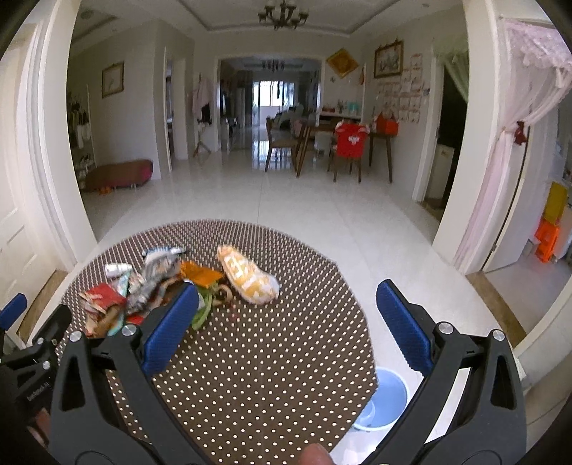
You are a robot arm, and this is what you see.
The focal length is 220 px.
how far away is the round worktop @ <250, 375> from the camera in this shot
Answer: About 22.5 cm.
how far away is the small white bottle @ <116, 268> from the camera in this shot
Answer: About 34.7 cm.
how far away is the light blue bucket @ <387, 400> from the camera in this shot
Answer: About 58.4 cm.
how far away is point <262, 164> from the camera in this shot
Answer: About 367.5 cm.
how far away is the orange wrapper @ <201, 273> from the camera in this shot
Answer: About 34.9 cm.
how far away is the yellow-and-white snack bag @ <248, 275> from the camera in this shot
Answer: About 33.6 cm.
